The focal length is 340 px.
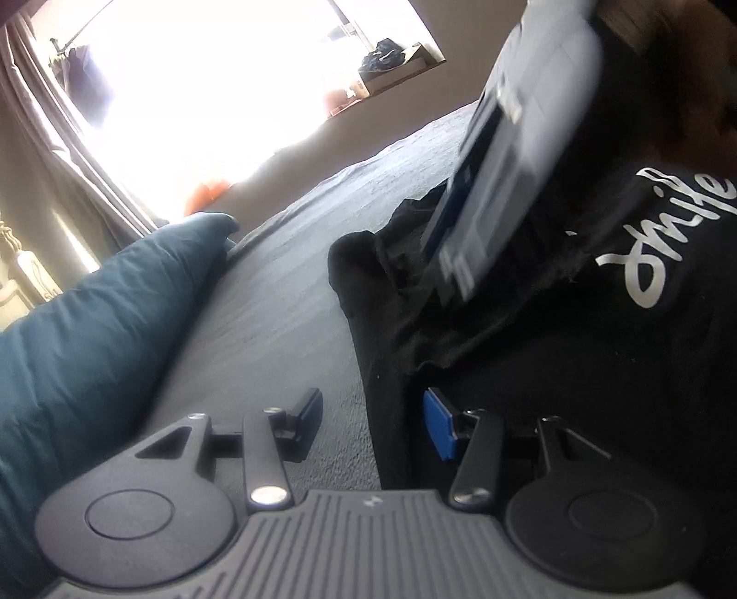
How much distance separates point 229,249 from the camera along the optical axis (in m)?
0.69

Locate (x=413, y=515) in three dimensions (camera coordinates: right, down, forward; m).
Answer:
(0.008, 0.037, 0.057)

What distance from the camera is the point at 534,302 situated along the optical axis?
0.15m

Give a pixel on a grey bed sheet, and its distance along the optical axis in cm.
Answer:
(286, 299), 31.6 cm

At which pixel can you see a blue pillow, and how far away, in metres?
(92, 332), 0.316 metres

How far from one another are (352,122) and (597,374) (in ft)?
4.74

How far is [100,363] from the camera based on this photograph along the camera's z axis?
0.30 m

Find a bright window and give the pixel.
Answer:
(207,92)

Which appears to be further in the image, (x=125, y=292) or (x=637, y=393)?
(x=125, y=292)

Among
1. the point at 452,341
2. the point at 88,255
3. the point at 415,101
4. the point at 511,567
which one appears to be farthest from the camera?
the point at 415,101

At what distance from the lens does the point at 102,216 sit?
98.8 cm

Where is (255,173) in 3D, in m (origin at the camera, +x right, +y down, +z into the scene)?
(-0.498, -0.604, 1.322)

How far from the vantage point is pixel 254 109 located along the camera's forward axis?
5.302 ft

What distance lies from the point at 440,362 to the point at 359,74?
1.70m

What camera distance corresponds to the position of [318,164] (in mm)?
1337

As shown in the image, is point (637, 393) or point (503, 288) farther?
point (503, 288)

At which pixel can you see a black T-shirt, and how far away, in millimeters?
(576, 368), 122 millimeters

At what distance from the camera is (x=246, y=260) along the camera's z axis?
0.52 m

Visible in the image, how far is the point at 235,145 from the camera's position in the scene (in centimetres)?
162.4

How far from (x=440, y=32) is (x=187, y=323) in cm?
152.6

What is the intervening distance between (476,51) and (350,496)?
1.70 m
